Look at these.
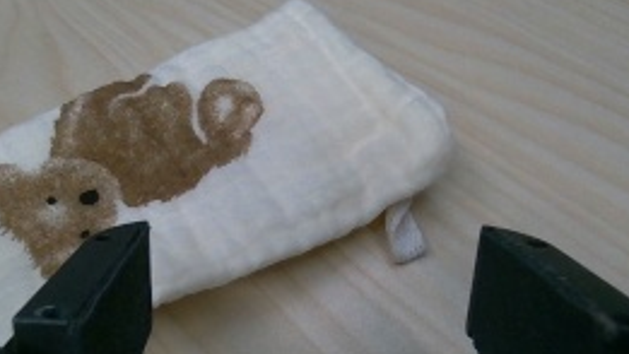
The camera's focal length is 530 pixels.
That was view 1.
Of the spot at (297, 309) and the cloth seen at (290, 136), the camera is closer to the spot at (297, 309).
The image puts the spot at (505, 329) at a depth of 0.09 m.
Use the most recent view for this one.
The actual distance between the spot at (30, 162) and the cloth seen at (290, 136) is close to 0.08 m.
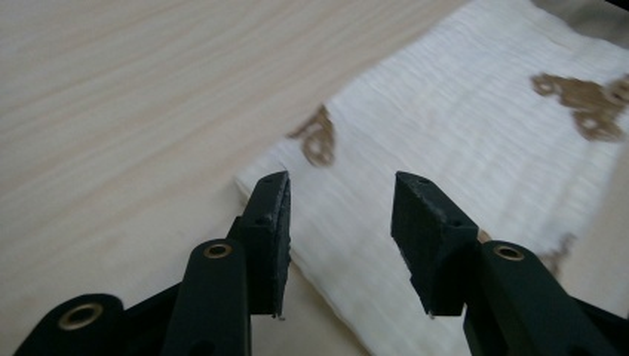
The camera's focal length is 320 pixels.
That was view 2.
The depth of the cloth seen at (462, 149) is 0.19 m.
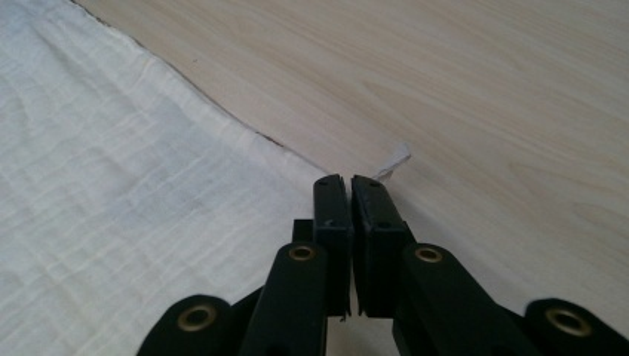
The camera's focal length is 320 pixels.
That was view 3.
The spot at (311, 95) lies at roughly 0.15 m from the camera.
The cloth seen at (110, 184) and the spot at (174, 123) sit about 0.04 m from each other.
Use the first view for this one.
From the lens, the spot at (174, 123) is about 0.15 m away.
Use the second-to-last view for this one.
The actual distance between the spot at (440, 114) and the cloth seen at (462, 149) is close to 0.03 m.
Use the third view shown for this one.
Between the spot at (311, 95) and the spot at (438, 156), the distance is 0.06 m.
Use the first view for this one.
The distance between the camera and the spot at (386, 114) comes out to 0.15 m.
